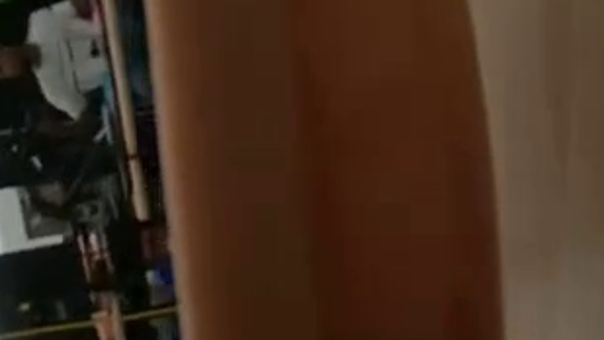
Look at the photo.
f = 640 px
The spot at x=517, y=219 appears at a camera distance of 229 mm.
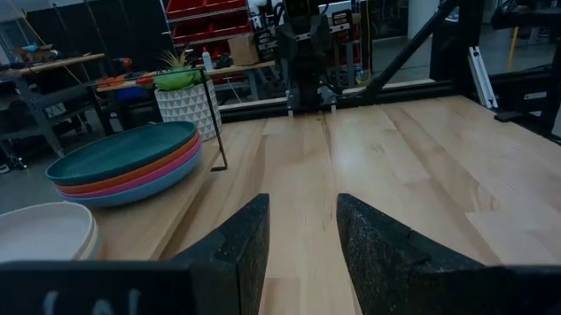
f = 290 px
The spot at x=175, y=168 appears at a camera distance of 372 mm.
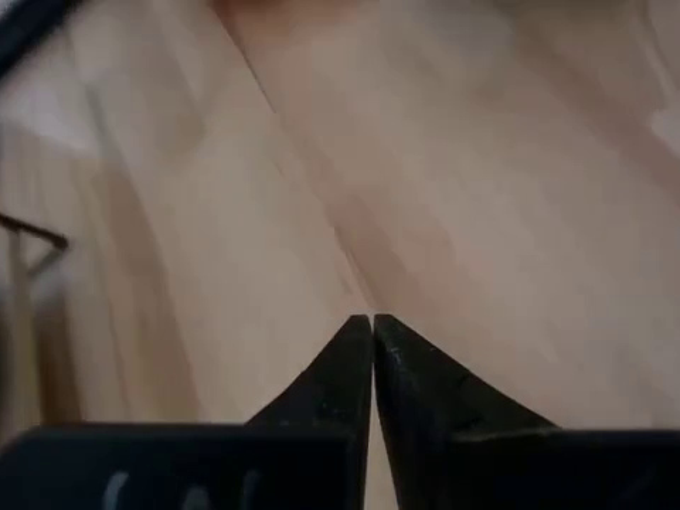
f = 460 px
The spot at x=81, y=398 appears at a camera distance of 279 mm.
